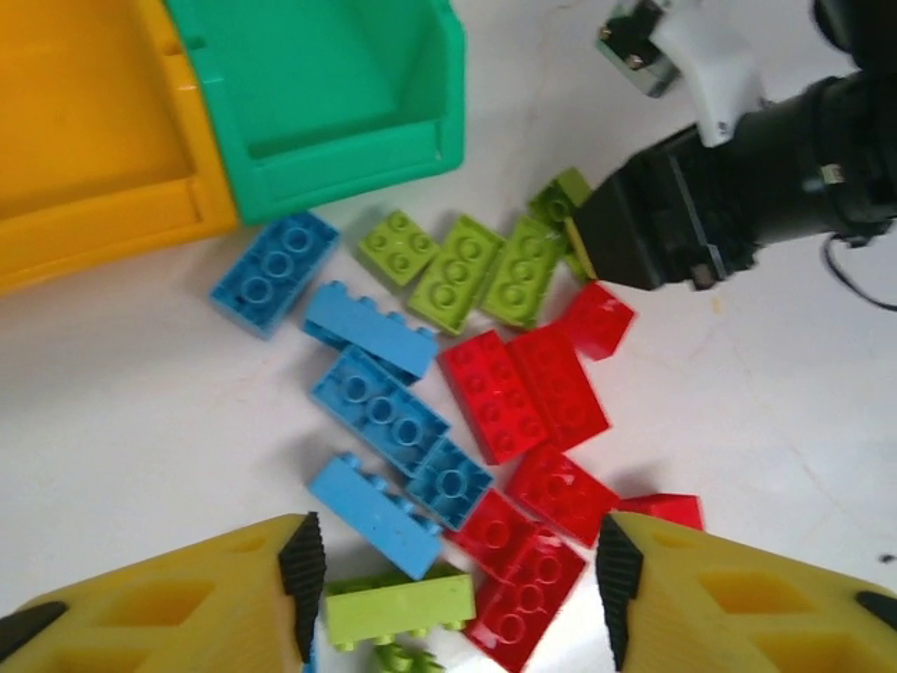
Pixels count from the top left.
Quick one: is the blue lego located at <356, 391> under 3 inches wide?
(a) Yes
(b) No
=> (a) Yes
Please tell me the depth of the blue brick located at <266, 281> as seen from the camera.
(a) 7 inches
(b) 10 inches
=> (b) 10 inches
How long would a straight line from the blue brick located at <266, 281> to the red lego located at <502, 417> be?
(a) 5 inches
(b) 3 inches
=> (a) 5 inches
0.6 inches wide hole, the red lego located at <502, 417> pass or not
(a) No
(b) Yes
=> (a) No
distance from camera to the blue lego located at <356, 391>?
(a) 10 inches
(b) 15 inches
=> (a) 10 inches
